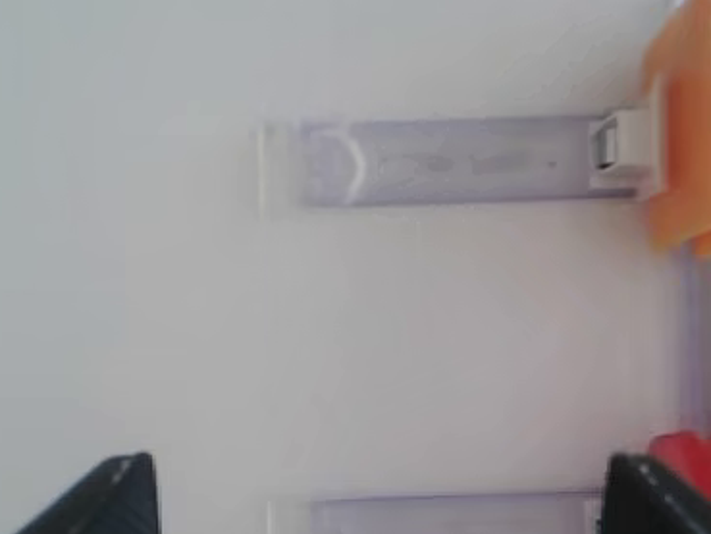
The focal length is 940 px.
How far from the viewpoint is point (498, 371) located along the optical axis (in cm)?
38.7

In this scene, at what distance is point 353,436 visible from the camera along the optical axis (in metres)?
0.387

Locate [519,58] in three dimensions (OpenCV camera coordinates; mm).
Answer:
(68, -87, 393)

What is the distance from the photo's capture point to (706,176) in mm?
309

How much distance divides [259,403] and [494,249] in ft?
0.381

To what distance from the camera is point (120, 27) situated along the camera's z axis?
0.398 metres

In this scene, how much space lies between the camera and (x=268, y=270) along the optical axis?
0.391 metres

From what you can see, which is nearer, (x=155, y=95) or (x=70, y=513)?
(x=70, y=513)

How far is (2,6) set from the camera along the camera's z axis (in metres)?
0.399

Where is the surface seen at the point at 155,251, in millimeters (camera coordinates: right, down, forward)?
(-83, -6, 392)

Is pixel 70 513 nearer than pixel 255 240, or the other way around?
pixel 70 513

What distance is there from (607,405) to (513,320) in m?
0.052

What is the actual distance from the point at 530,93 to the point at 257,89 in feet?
0.374

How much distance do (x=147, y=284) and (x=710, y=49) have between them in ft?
0.760

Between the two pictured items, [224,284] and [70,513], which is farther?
[224,284]

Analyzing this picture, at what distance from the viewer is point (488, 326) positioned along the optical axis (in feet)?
1.275

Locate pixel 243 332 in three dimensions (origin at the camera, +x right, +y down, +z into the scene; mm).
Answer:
(-46, 27, 390)

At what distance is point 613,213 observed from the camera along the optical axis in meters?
0.389

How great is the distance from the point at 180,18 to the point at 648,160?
0.653ft

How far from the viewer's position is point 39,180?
39.5 cm

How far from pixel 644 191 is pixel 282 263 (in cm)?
14.8
